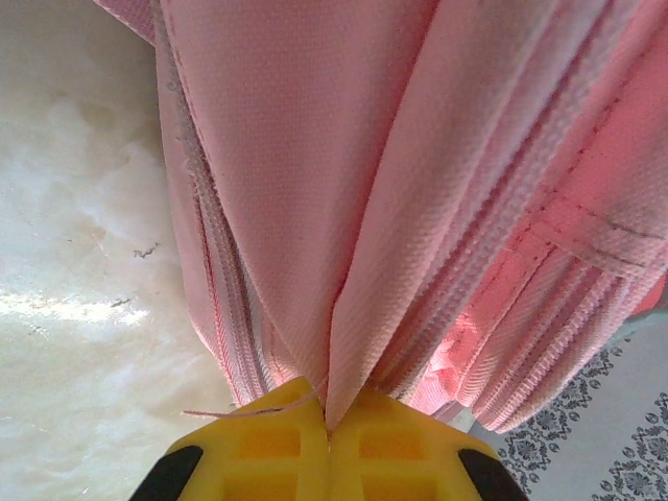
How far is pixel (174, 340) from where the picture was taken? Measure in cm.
17.6
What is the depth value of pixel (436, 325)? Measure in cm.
7.9
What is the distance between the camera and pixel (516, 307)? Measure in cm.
10.0
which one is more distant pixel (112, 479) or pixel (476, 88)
pixel (112, 479)
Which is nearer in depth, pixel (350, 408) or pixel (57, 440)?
pixel (350, 408)
